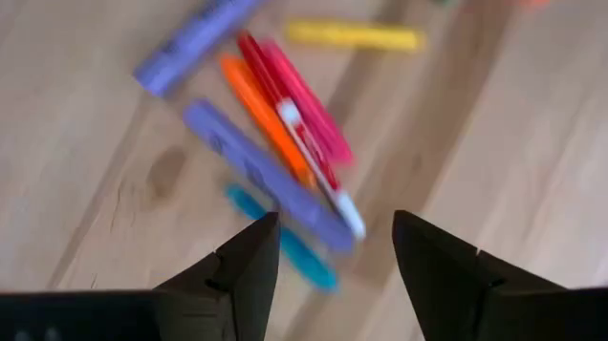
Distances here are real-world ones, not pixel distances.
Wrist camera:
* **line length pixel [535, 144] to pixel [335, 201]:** 142 millimeters
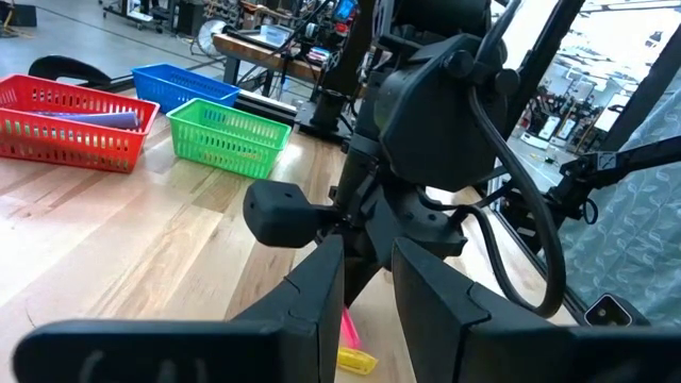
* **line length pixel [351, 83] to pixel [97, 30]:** 3932 millimeters
